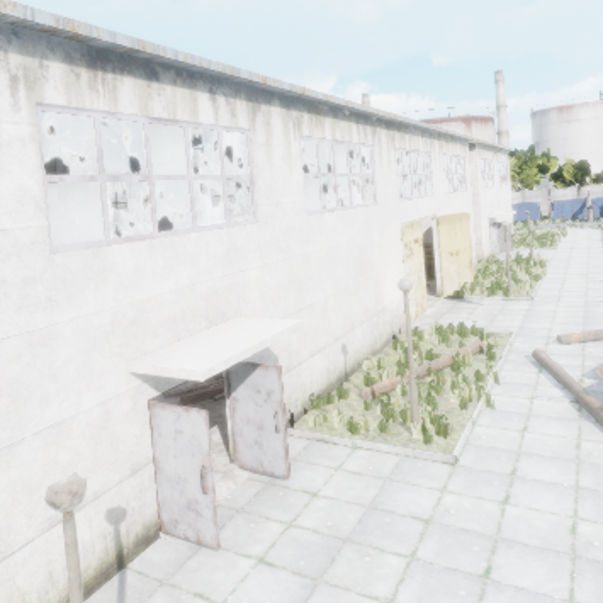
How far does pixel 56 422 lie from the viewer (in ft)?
24.4

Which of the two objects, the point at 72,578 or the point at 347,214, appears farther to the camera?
the point at 347,214

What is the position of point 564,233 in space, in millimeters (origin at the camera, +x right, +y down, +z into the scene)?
(22329, -6140, 48758)

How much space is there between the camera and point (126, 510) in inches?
344

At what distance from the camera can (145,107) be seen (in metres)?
8.63

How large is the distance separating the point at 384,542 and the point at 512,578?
1.78m

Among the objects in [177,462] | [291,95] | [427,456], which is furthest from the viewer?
[291,95]

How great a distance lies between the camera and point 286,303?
1320 cm

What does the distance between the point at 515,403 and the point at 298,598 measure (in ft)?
27.0

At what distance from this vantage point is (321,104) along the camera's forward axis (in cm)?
1486

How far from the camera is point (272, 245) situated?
12.6 meters

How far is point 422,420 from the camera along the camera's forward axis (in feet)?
43.5

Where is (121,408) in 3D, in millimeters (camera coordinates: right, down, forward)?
(-2817, 1624, 8527)

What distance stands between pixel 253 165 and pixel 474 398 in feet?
26.6

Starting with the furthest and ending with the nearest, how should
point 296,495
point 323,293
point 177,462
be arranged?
point 323,293 > point 296,495 > point 177,462

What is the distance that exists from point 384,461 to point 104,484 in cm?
570

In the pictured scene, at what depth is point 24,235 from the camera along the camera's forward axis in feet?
22.2

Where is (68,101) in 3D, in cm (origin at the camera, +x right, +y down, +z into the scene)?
(-336, -289, 723)

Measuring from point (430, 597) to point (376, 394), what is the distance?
22.8 feet

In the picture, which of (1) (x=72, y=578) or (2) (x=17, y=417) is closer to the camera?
(1) (x=72, y=578)

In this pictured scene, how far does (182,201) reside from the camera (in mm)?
34193

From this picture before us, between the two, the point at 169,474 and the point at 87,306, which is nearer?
the point at 87,306

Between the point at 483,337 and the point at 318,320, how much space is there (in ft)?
24.1
